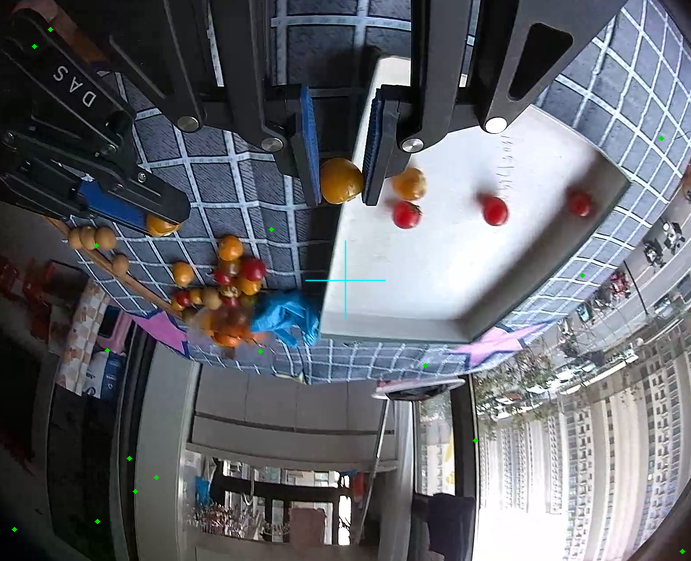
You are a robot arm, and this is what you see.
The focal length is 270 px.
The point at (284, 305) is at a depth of 10.7 in.
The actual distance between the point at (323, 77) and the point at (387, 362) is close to 18.5 in.
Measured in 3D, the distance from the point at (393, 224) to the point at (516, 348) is 17.8 in.
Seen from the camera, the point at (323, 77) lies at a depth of 4.6 in.
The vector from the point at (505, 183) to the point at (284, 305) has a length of 9.0 in.
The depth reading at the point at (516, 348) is 18.6 in.
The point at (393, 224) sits 8.2 in from the camera.
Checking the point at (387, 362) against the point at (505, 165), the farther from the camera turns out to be the point at (387, 362).
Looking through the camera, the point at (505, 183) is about 6.6 in away.
